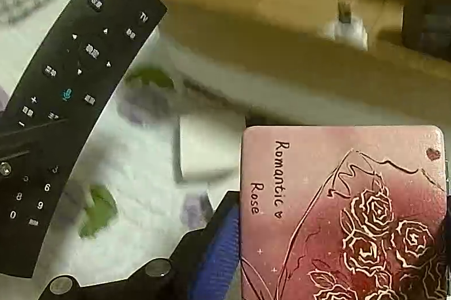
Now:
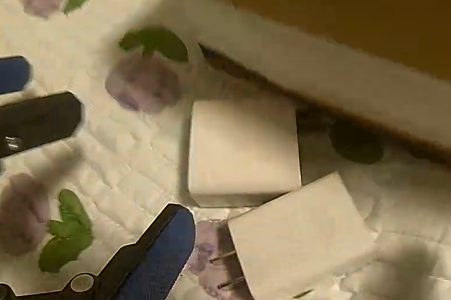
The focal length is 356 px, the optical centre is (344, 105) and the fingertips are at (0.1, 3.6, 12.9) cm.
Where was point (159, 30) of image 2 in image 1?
[151, 67]
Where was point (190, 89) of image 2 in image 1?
[176, 108]
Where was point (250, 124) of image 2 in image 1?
[218, 129]
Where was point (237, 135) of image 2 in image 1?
[209, 137]
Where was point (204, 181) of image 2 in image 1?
[191, 169]
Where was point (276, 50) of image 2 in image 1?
[231, 82]
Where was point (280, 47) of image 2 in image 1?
[233, 80]
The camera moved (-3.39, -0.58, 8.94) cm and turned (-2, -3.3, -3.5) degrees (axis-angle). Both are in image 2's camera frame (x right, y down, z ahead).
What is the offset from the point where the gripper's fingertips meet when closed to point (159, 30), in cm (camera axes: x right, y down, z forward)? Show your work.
In image 1: (151, 67)
Lens distortion: too large to triangulate
Depth by eye: about 20.9 cm
Right of the camera: about -12.2 cm
Down from the camera: about -5.0 cm
Offset = (right, down, depth) - fingertips = (-12.2, -5.0, 20.9) - (0.1, 3.6, 12.9) = (-12.3, -8.6, 8.0) cm
Between the fingers? no
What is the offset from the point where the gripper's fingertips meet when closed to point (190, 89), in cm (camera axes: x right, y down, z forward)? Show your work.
In image 1: (176, 108)
Lens distortion: too large to triangulate
Depth by eye: about 18.8 cm
Right of the camera: about -8.7 cm
Down from the camera: about -0.9 cm
Offset = (right, down, depth) - fingertips = (-8.7, -0.9, 18.8) - (0.1, 3.6, 12.9) = (-8.8, -4.5, 5.9) cm
Between the fingers? no
